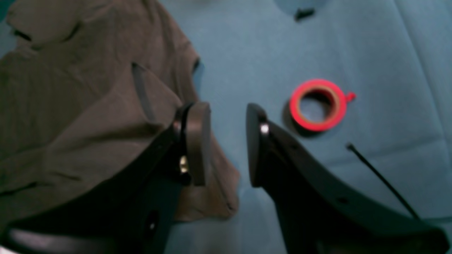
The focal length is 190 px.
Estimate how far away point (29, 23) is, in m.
0.303
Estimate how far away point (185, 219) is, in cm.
20.3
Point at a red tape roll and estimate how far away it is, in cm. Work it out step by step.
Position in the image: (320, 86)
Edge pixels: (293, 93), (343, 117)
Apparent span = sqrt((343 - 293)**2 + (117 - 93)**2) = 55 px
Actual span ~ 4.8 cm
Distance = focal length * actual span / apparent span = 190 * 4.8 / 55 = 16.6 cm
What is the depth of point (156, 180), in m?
0.069
